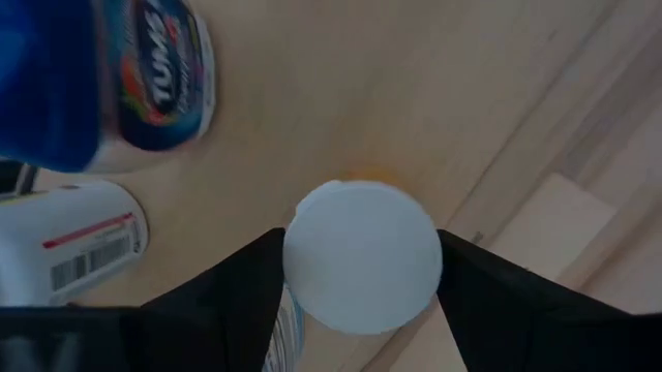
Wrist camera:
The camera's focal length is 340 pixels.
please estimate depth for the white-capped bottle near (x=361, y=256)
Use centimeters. 9 centimeters
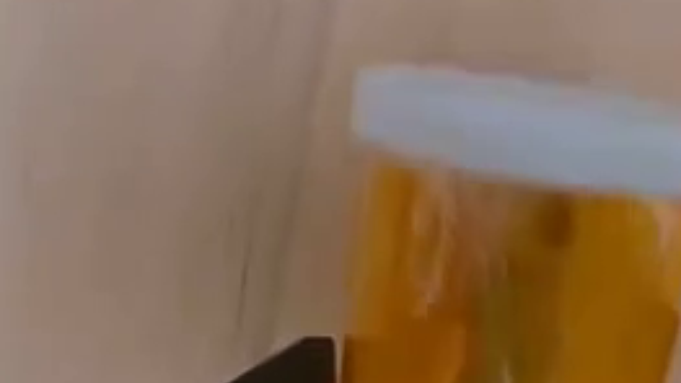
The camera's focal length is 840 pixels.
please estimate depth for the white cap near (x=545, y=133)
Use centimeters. 9 centimeters
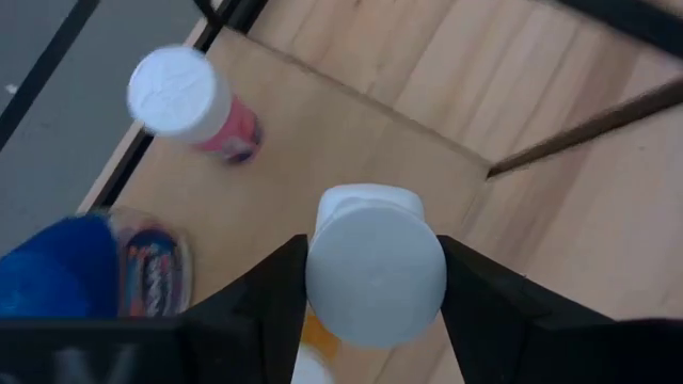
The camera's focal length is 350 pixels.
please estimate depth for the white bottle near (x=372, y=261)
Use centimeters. 9 centimeters
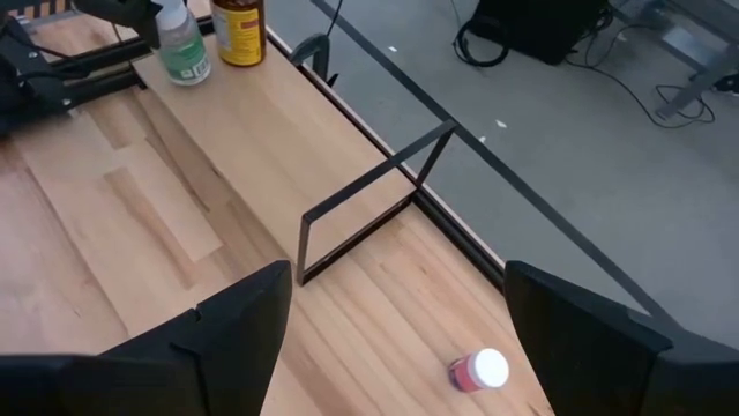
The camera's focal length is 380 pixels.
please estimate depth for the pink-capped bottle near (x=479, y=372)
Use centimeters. 38 centimeters
